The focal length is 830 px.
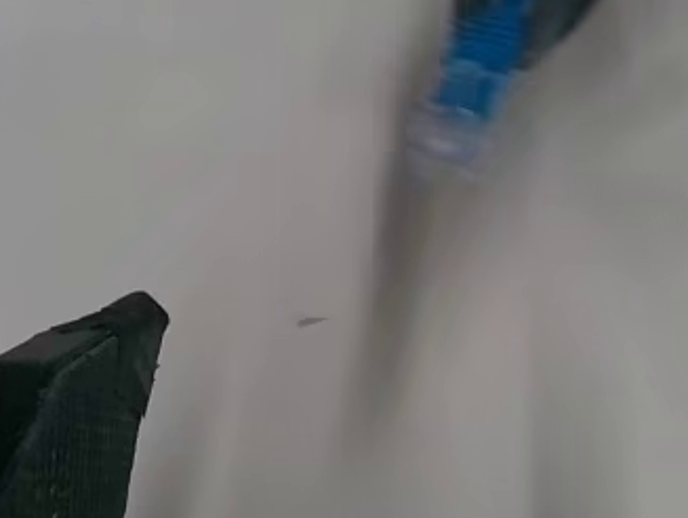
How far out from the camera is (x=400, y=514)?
167 millimetres

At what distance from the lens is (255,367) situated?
0.190m

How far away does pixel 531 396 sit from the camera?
183 millimetres

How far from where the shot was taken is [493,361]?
0.189 m

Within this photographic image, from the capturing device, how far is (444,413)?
181 mm

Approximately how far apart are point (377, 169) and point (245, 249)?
0.144 feet

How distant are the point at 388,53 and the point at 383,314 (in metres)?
0.099

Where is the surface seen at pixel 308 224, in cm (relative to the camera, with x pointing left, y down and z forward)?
(0.9, -0.9, 21.7)

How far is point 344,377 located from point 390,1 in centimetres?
14.4

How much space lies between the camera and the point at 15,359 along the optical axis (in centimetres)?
7.9

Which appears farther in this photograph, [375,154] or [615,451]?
[375,154]

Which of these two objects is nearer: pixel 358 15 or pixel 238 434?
pixel 238 434

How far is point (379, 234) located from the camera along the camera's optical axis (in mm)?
213

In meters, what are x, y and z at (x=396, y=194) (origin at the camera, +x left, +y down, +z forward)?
(-0.014, -0.017, 0.222)

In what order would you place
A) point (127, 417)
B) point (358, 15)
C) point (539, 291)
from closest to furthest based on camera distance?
1. point (127, 417)
2. point (539, 291)
3. point (358, 15)

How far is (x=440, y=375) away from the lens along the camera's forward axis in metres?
0.187

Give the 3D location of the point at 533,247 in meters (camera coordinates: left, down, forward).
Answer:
(-0.048, -0.003, 0.209)

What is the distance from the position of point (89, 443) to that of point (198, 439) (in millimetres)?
102

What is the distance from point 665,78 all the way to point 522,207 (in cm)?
7.2

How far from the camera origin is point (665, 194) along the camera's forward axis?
0.219 meters

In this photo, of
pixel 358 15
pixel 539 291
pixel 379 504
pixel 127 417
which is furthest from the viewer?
pixel 358 15

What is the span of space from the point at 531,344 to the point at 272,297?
62 millimetres

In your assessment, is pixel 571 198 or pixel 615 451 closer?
pixel 615 451
